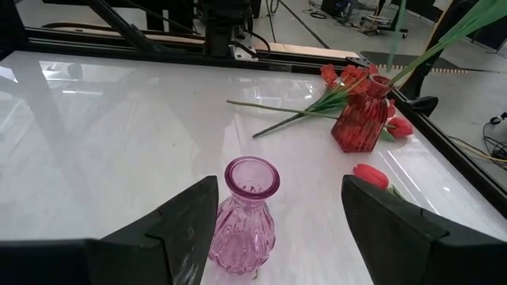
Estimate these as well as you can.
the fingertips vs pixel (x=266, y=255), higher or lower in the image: higher
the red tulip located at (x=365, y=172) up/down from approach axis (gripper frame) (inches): down: 3.9
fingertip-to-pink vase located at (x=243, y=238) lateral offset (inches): left: 0.8
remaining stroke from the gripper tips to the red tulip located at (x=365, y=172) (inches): 8.2
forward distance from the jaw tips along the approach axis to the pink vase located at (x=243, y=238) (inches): 2.3
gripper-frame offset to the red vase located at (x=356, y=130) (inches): right: 5.4, down: 2.3, forward: 10.4
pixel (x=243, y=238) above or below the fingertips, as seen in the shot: below
